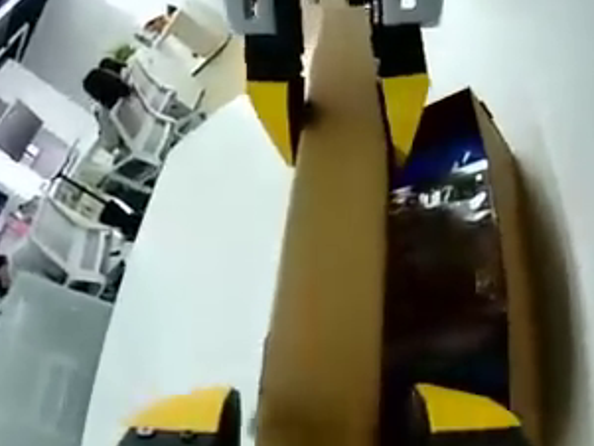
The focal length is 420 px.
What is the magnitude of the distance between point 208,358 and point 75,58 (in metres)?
6.100

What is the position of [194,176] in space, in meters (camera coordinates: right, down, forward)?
(-0.222, -0.099, 0.877)

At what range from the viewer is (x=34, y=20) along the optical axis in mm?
4594

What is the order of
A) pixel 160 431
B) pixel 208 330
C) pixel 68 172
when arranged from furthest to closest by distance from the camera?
pixel 68 172
pixel 208 330
pixel 160 431

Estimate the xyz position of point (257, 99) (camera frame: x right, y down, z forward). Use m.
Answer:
(-0.019, -0.059, 0.193)

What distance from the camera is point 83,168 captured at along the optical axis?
11.230 feet

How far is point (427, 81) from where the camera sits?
0.171m

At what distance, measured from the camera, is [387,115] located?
0.184 meters

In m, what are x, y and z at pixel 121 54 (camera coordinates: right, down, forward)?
(-1.914, -1.797, 3.942)

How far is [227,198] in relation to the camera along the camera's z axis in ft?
2.304

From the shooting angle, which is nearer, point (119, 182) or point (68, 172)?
point (119, 182)

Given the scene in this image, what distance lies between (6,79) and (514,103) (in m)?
6.390

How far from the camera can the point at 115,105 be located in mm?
2551

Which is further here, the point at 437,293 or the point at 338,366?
the point at 437,293

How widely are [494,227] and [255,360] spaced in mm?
320

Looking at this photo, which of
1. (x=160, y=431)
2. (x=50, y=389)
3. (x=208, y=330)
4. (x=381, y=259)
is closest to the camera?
(x=160, y=431)

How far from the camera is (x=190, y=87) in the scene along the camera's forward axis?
13.855 feet

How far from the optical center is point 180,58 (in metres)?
4.330

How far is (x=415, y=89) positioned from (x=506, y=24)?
1.155 ft

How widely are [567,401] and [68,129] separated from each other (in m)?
6.138

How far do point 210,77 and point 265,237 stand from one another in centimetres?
426.8

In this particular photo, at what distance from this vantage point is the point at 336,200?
0.585 ft

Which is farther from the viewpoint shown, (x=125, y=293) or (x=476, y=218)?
(x=125, y=293)
